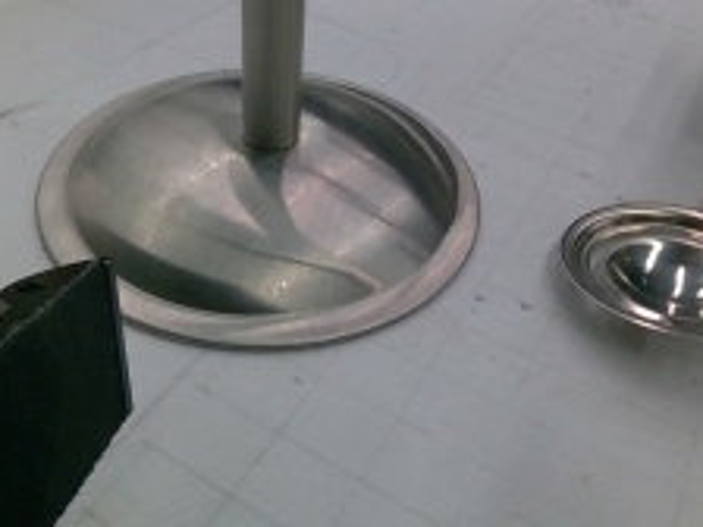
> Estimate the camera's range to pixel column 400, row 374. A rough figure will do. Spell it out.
nineteen centimetres
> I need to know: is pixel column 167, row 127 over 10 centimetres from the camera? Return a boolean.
true
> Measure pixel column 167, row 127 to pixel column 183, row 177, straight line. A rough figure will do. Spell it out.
three centimetres
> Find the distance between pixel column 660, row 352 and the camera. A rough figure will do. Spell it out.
twenty centimetres
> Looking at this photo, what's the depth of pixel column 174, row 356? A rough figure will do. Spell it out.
eighteen centimetres
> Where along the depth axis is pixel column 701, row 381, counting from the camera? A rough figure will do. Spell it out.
nineteen centimetres
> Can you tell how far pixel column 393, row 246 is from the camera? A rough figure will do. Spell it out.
twenty-two centimetres
